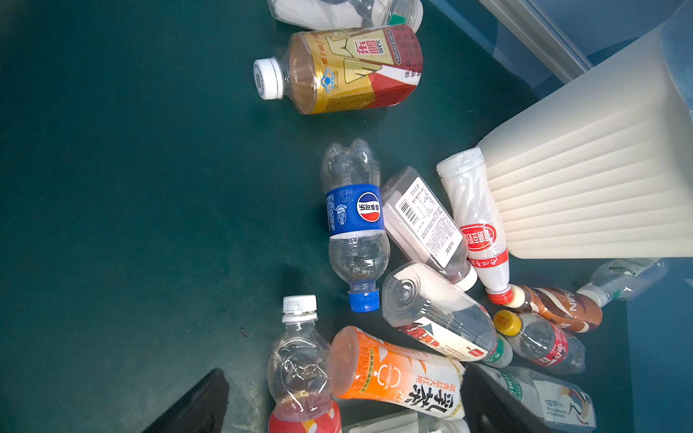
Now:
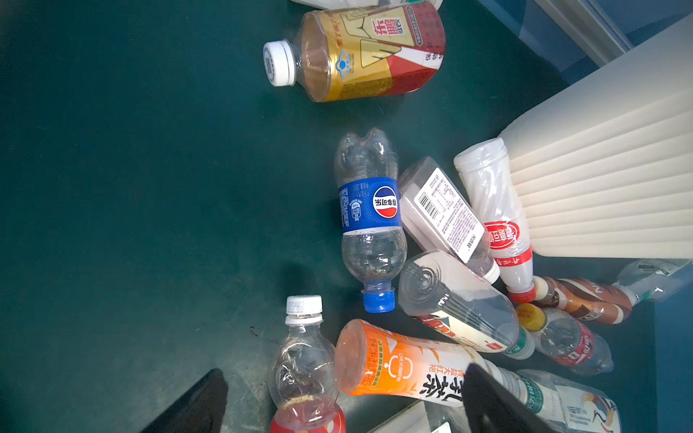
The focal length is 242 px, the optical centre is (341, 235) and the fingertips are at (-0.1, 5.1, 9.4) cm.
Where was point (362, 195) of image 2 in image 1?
[347, 200]
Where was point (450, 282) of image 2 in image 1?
[430, 292]
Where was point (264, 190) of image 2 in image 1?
[253, 196]
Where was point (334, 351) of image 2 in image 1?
[328, 350]
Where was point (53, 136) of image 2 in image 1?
[48, 145]
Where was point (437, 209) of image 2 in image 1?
[418, 215]
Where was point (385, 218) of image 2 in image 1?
[368, 222]
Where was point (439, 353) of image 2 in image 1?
[427, 365]
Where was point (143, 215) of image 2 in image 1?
[136, 221]
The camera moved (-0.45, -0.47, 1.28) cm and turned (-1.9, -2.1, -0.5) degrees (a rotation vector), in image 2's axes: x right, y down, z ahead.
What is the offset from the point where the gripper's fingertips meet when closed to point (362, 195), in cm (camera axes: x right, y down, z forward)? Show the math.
Match in image 1: (347, 200)
Lens distortion: small
Without the rotation = (347, 200) rotated by (1.9, 2.1, 0.5) degrees = (356, 192)
Parallax in x = 356 - 362 = -6 px, too small to triangulate
Depth: about 21.4 cm
Right of the camera: about 1.9 cm
Down from the camera: about -3.3 cm
Offset = (right, down, depth) - fingertips = (1.9, -3.3, 21.4) - (-0.1, 5.1, 9.4) = (2.0, -8.4, 12.0) cm
Between the fingers? no
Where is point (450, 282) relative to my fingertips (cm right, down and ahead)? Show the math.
Match in image 1: (430, 292)
Lens distortion: small
Without the rotation = (430, 292) rotated by (1.9, 2.1, 0.5) degrees = (439, 285)
Parallax in x = 439 - 450 = -11 px
Pixels from centre = 439 - 341 = 98 px
Depth = (focal length * move right - pixels from centre * move ahead) / parallax = (242 * (-0.45) - 98 * 1.28) / (-11) = (-108.9 - 125.44) / (-11) = -234.34 / (-11) = 21.3 cm
Right of the camera: about 9.6 cm
Down from the camera: about 3.8 cm
Offset = (right, down, depth) - fingertips = (9.6, 3.8, 21.3) - (-0.1, 5.1, 9.4) = (9.7, -1.3, 11.9) cm
Between the fingers? no
